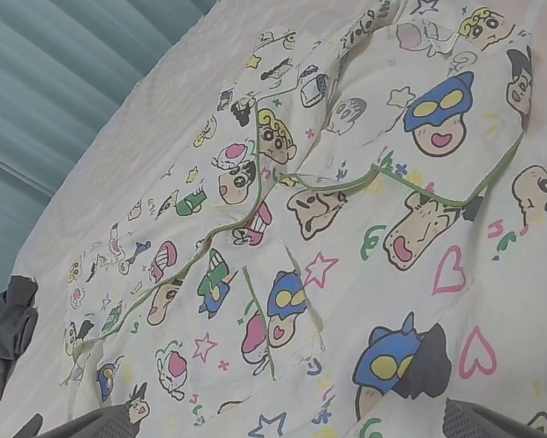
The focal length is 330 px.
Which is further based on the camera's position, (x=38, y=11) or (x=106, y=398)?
(x=38, y=11)

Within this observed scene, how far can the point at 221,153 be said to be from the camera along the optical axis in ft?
1.192

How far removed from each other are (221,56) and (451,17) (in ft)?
1.551

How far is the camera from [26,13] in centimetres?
111.9

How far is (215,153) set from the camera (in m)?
0.377

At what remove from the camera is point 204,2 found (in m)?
1.390

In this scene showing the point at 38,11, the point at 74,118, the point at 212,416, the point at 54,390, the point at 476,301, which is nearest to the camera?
the point at 476,301

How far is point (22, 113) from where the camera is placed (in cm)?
134.1

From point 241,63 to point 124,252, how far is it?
0.335 meters

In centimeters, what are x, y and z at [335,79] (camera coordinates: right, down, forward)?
(5.4, -12.2, 27.9)

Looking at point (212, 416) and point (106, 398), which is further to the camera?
point (106, 398)

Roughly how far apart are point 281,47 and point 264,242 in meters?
0.289

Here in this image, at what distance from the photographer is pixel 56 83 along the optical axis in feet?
4.393

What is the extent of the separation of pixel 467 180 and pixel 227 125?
0.939 ft

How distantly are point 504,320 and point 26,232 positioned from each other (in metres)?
2.184

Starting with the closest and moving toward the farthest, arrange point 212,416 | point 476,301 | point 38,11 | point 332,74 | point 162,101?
point 476,301 → point 212,416 → point 332,74 → point 162,101 → point 38,11

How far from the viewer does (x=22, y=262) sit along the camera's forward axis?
116.9 centimetres

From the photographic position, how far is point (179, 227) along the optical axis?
340 millimetres

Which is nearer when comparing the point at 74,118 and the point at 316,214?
the point at 316,214

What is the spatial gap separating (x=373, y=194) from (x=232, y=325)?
5.12 inches

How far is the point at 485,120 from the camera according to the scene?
0.154m

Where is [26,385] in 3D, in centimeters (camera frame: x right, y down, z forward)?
(-47.6, 30.8, 49.7)

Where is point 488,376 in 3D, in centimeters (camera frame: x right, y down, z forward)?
(9.3, 6.6, 11.8)
